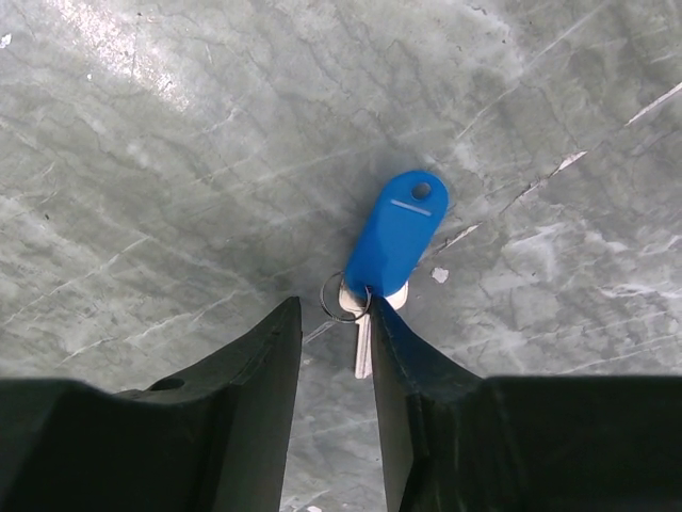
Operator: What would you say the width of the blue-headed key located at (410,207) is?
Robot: Close to 20 millimetres.
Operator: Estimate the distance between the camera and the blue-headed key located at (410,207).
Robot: It's about 129 millimetres away.
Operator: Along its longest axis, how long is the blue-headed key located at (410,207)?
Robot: My estimate is 43 millimetres.
